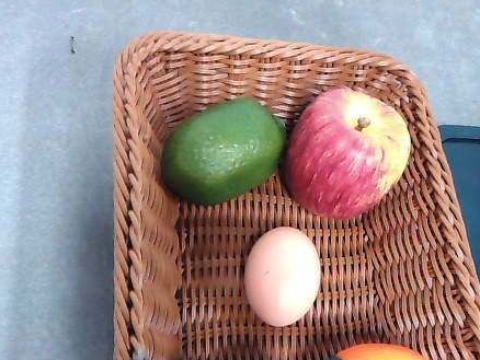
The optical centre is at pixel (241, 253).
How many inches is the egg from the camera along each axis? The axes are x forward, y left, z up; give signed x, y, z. (10.8, -0.9, -0.4)
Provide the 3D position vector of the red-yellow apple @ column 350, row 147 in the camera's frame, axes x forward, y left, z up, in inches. (10.8, -2.4, 2.3)
